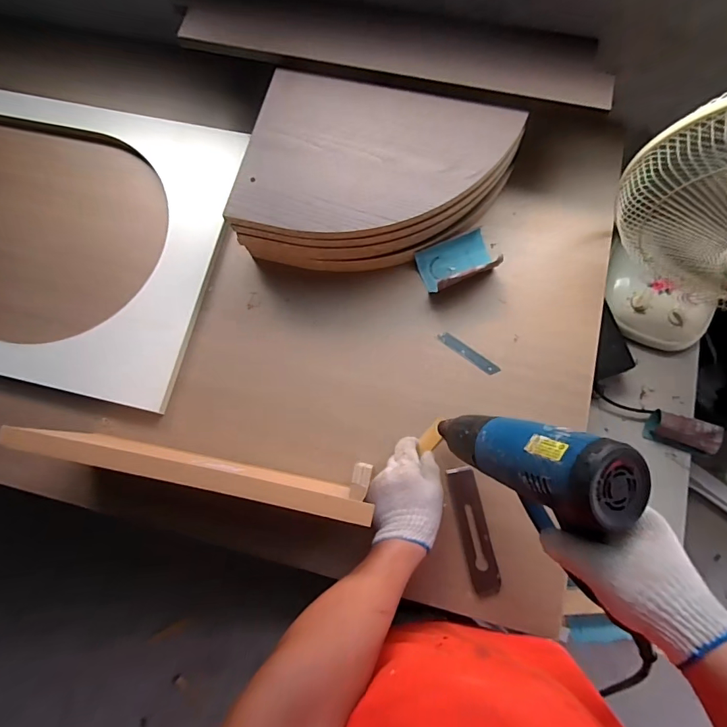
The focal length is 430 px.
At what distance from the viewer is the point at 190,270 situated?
746 mm

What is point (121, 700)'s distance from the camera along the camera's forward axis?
1.571 meters

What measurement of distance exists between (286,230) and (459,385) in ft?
1.082

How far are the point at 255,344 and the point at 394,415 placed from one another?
0.243 meters

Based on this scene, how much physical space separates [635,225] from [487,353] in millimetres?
284

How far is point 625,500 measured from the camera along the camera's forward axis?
335 millimetres

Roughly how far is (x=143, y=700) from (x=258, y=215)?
1.884 m

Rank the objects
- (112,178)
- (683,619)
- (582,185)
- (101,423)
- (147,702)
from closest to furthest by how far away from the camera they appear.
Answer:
(683,619) → (101,423) → (582,185) → (112,178) → (147,702)

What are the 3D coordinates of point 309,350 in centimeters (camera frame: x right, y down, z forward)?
(-8.7, -2.2, 68.6)

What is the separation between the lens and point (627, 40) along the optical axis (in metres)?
0.593

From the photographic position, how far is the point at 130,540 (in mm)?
1506

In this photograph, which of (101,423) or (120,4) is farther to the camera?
(120,4)

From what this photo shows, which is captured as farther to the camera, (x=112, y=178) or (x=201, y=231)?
(x=112, y=178)

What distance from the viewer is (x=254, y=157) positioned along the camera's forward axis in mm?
604

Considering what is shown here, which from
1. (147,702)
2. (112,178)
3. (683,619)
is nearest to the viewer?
(683,619)

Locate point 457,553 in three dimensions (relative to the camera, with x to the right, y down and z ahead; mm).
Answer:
(127, 256, 577)

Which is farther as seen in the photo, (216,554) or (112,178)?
(216,554)

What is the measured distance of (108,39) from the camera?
1095 mm

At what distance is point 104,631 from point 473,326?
67.43 inches

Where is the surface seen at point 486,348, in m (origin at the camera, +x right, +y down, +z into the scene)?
(0.184, -0.023, 0.640)

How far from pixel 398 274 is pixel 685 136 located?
15.93 inches

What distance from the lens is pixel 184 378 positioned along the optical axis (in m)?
0.641

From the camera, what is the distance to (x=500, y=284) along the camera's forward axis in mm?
663
